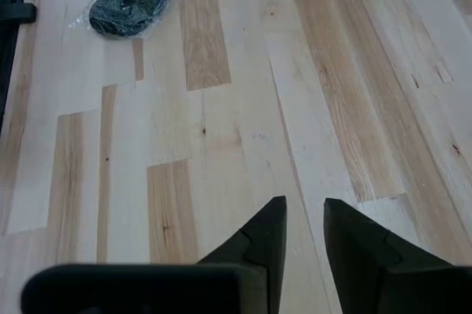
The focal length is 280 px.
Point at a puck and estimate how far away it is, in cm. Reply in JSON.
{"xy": [128, 16], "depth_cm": 31.8}
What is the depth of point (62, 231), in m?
0.240
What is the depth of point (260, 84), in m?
0.290
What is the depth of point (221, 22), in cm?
32.4
